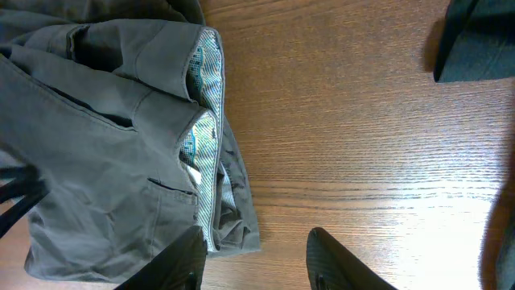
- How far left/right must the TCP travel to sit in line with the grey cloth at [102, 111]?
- left by 10.8 centimeters
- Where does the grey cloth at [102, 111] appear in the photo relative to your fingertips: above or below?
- above
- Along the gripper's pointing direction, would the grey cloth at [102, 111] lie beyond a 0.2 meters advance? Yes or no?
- no
